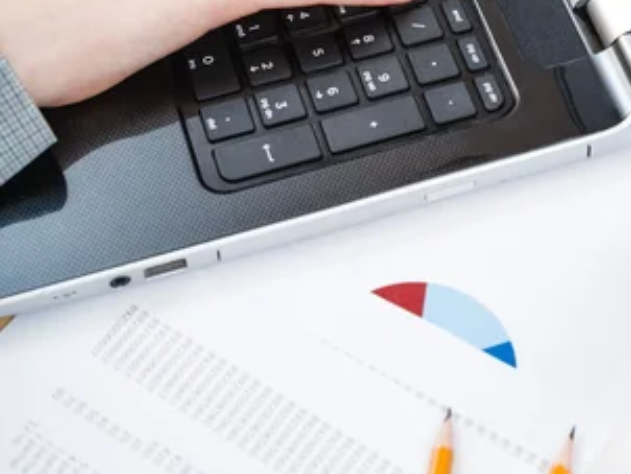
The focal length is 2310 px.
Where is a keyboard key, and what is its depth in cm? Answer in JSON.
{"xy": [268, 153], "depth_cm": 80.2}
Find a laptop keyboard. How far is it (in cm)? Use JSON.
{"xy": [306, 49], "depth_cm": 83.3}
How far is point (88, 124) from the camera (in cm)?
81.3
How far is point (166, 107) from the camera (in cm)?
81.6
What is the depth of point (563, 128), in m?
0.816
